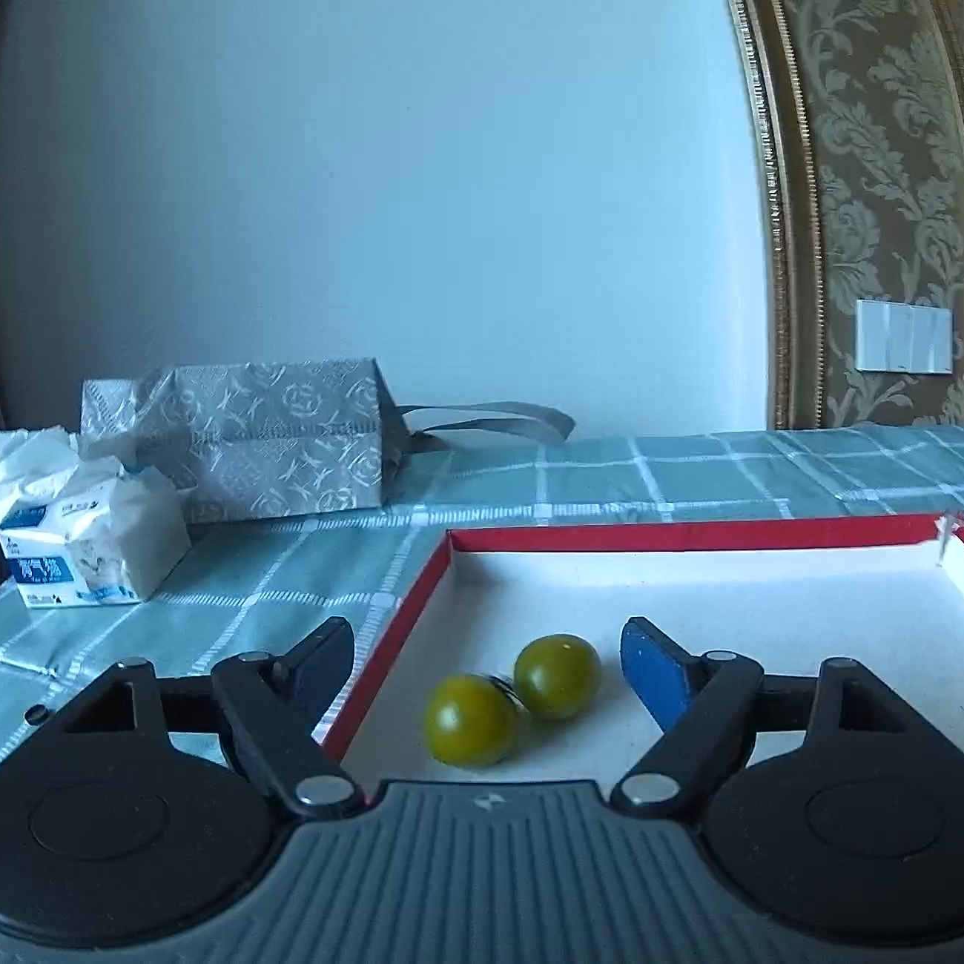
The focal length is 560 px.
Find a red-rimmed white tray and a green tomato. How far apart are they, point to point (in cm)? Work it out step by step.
Red-rimmed white tray: pixel (912, 597), depth: about 23.9 cm
Green tomato: pixel (558, 671), depth: about 19.7 cm
Difference across the image: about 21.0 cm
Depth difference = 23.9 - 19.7 = 4.2 cm
Total distance = sqrt(difference across the image^2 + depth difference^2) = sqrt(21.0^2 + 4.2^2) = 21.4 cm
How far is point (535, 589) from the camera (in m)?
0.303
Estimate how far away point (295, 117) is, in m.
0.574
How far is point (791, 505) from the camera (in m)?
0.372
